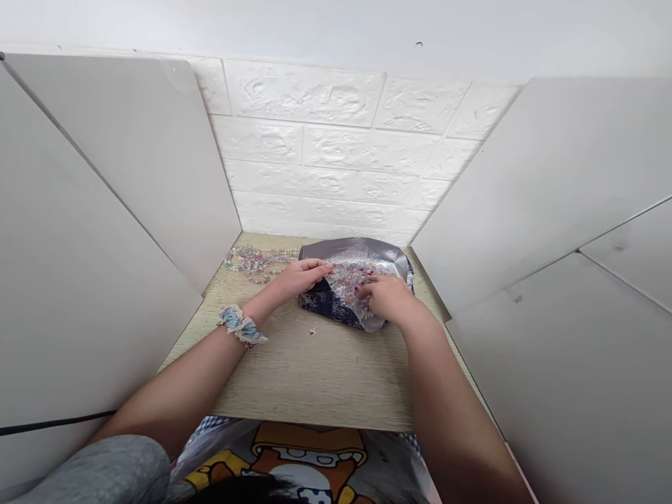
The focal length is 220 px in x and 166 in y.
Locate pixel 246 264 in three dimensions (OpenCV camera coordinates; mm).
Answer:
(-170, 31, 409)

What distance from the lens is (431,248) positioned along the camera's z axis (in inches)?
17.15

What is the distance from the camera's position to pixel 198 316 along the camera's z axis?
31.7cm

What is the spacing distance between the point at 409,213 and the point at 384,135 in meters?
0.19

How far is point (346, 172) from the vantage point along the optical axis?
0.38 m

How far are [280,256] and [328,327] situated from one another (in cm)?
20.2

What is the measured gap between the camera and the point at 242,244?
466 mm

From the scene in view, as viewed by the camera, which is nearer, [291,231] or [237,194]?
[237,194]

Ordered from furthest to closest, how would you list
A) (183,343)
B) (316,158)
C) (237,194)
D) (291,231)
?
(291,231)
(237,194)
(316,158)
(183,343)

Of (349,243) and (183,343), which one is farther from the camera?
(349,243)

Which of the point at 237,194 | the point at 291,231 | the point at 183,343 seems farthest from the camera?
the point at 291,231

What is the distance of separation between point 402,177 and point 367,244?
0.17 m

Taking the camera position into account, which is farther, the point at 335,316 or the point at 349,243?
the point at 349,243

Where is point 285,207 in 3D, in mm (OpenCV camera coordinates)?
(-105, -119, 446)

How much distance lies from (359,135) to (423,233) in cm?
26.5

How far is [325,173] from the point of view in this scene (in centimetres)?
38.1

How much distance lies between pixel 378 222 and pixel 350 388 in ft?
1.23

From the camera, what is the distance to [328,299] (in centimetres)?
34.1

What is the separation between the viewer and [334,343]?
323 mm

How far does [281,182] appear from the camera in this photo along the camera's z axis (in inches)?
15.47

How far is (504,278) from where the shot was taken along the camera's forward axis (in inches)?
11.20

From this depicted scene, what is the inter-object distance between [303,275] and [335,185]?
228 millimetres

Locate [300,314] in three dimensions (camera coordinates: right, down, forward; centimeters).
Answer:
(-5.8, 13.2, 34.8)
